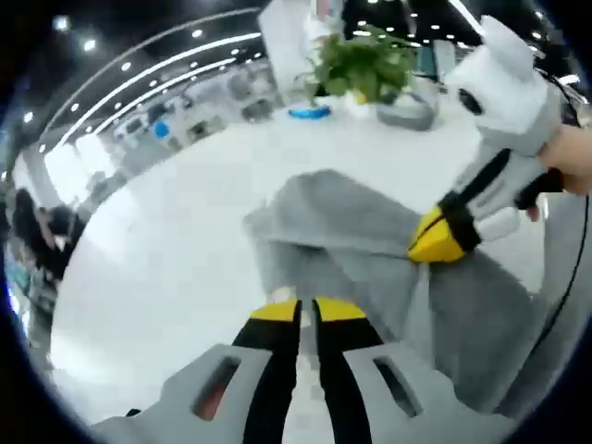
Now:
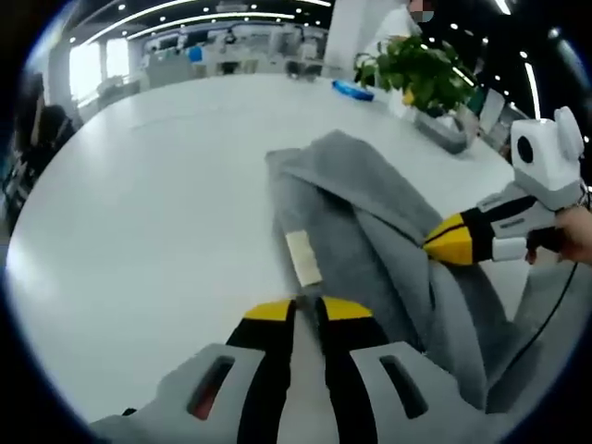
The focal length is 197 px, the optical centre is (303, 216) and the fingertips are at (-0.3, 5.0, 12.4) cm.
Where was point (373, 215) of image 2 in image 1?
[346, 248]
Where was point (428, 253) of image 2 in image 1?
[414, 260]
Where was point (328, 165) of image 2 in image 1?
[291, 217]
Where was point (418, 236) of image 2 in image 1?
[398, 248]
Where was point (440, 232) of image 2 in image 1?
[420, 234]
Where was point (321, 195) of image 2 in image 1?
[296, 248]
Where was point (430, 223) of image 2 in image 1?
[409, 228]
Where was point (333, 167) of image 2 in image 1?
[296, 218]
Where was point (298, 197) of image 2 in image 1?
[275, 256]
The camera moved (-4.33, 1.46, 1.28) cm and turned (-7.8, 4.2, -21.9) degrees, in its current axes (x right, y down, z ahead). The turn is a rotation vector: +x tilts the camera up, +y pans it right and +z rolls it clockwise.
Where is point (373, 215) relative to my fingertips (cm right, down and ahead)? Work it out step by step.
Match in image 1: (346, 248)
Lens distortion: small
With the camera's turn undone = (346, 248) rotated by (7.8, -4.2, 21.9) degrees = (321, 232)
Shift in x = 321 - 373 = -52 px
Pixels from centre = 321 - 303 = 18 px
Depth = (focal length · move right - pixels from centre · move ahead) / shift = (197 · (-4.33) - 18 · 1.28) / (-52) = (-853.01 - 23.04) / (-52) = -876.05 / (-52) = 16.8 cm
Right of the camera ≈ 6.3 cm
Down from the camera ≈ -0.1 cm
From the fingertips = (right, down, depth) - fingertips = (6.3, -0.1, 16.8) - (-0.3, 5.0, 12.4) = (6.6, -5.1, 4.4) cm
Between the fingers? no
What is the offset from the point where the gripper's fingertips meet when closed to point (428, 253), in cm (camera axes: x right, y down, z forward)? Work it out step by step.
Match in image 1: (414, 260)
Lens distortion: too large to triangulate
Depth ≈ 14.4 cm
Right of the camera ≈ 11.0 cm
Down from the camera ≈ 3.3 cm
From the fingertips = (right, down, depth) - fingertips = (11.0, 3.3, 14.4) - (-0.3, 5.0, 12.4) = (11.3, -1.7, 2.0) cm
Between the fingers? no
